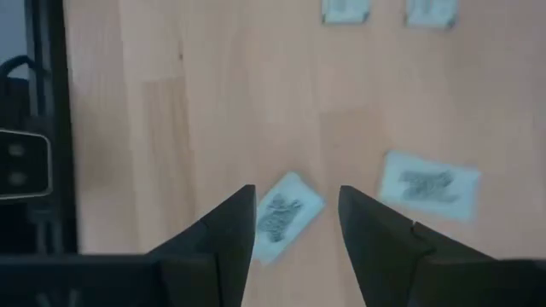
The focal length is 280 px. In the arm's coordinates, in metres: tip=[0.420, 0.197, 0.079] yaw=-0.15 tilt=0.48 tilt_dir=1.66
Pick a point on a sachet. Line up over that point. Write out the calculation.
Sachet: at (286, 212)
Spot straight below the gripper: (301, 191)
Offset right in the picture ≈ -0.011 m
Offset up in the picture ≈ -0.015 m
Picture right, in the arm's axes = (cos(yaw), sin(yaw)) = (cos(-0.15), sin(-0.15)) = (0.989, -0.149)
Picture up, in the arm's axes = (-sin(yaw), cos(yaw)) = (0.149, 0.989)
Move = offset right · picture right + offset up · picture up = -0.011 · (0.989, -0.149) + (-0.015) · (0.149, 0.989) = (-0.013, -0.013) m
New position = tip + move = (0.420, 0.197) + (-0.013, -0.013) = (0.407, 0.184) m
Distance to move = √((-0.013)² + (-0.013)²) = 0.018 m
Already lined up (within 0.02 m)? 0.018 < 0.02, so yes
